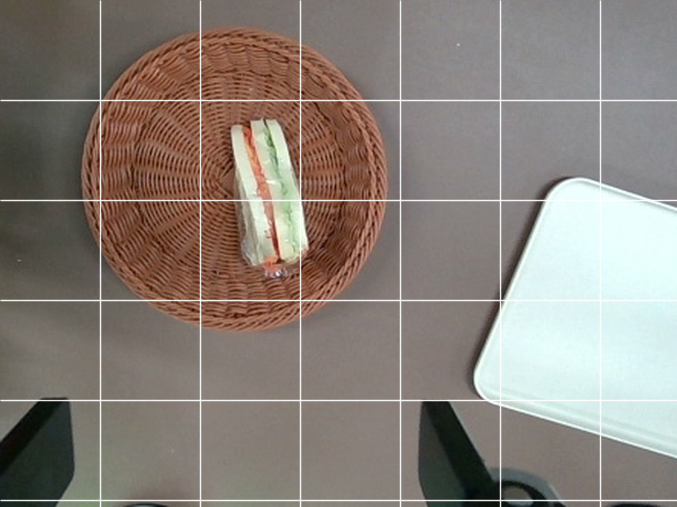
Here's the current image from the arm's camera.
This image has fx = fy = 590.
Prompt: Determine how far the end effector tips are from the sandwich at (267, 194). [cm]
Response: 37.3 centimeters.

